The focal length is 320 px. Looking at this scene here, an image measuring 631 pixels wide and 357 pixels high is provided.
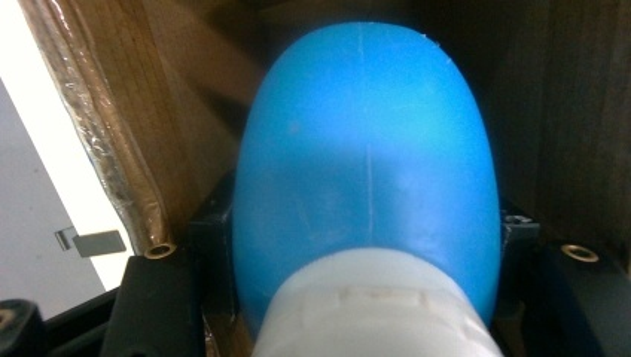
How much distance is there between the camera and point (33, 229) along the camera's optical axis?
1.071 metres

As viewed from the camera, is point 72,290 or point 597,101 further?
point 72,290

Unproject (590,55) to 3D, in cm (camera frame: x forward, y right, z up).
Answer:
(6.6, 5.6, 2.5)

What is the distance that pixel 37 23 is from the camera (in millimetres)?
45

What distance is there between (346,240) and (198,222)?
0.033m

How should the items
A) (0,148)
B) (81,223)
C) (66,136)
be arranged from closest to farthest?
(66,136) → (81,223) → (0,148)

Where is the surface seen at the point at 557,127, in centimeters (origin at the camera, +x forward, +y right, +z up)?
(7.8, 5.9, 1.3)

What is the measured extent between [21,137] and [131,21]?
1.248 meters

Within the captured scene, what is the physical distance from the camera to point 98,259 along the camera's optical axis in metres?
0.296

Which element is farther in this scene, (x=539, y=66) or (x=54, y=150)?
(x=54, y=150)

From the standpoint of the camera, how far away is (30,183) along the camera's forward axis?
1.015 meters

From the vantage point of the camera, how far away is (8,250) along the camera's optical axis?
110.4cm

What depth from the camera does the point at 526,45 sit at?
0.278 ft

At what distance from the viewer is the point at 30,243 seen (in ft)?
3.573

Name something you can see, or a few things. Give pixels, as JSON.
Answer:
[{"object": "white cap", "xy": [377, 311]}]

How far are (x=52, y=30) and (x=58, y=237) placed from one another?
357 millimetres

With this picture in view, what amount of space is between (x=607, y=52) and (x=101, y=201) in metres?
0.321

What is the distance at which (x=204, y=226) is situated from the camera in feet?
0.238
